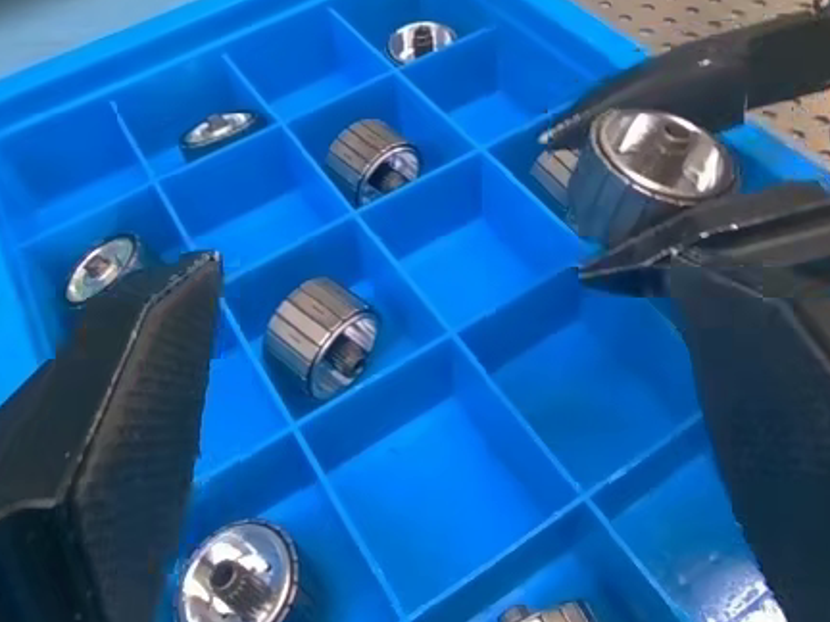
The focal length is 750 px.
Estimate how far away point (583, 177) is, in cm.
17.6
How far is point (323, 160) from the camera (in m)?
0.291
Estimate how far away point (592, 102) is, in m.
0.188
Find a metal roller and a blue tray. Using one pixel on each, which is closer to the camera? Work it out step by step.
Metal roller: pixel (373, 162), depth ~ 27.0 cm
Blue tray: pixel (513, 455), depth ~ 20.6 cm
Comparison: 20.6 < 27.0
Closer to the camera: blue tray
